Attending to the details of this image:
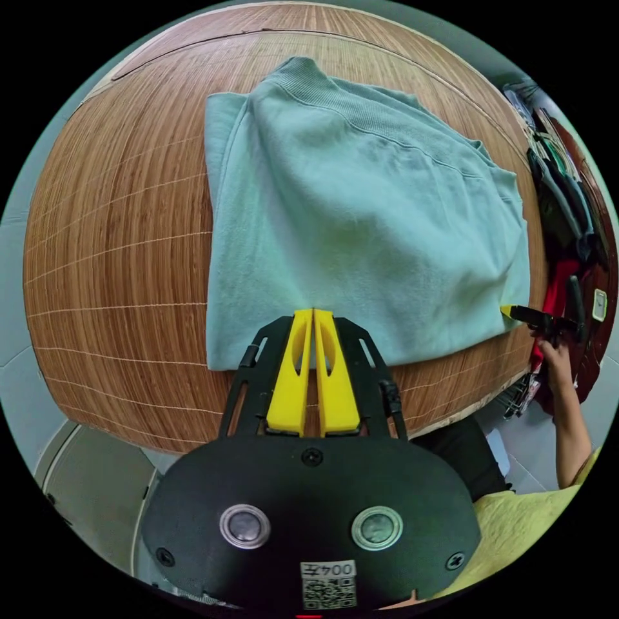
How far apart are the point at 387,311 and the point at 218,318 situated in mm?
159

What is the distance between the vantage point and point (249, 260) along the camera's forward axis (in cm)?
14.5

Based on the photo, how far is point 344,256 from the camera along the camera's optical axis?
15.5 cm

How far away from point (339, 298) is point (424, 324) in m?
0.102

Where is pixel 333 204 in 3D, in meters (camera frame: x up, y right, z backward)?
(0.089, 0.018, -0.131)

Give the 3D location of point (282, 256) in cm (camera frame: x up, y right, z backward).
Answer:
(5.0, -2.4, -15.2)

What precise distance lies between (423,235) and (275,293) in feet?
0.496

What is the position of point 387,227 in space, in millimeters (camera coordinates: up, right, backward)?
(76, 66, -139)

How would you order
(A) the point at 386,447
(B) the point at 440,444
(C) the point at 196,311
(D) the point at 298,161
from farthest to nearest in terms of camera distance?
1. (B) the point at 440,444
2. (C) the point at 196,311
3. (D) the point at 298,161
4. (A) the point at 386,447

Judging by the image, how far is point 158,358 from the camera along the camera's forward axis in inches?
6.26

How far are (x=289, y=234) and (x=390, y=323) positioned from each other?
0.129 m

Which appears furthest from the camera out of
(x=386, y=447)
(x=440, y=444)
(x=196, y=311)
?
(x=440, y=444)

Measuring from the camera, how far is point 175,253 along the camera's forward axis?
0.140m

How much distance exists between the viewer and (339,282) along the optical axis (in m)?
0.162

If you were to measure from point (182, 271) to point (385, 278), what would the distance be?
0.195 metres

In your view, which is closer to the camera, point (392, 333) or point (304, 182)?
point (304, 182)

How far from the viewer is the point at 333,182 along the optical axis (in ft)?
0.424

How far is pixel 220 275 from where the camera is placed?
0.452 ft

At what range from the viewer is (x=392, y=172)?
0.141 metres

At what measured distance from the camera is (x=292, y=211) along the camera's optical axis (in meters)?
0.136

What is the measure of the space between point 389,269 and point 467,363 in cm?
26.7

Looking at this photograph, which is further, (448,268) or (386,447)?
(448,268)

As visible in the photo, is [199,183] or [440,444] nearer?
[199,183]
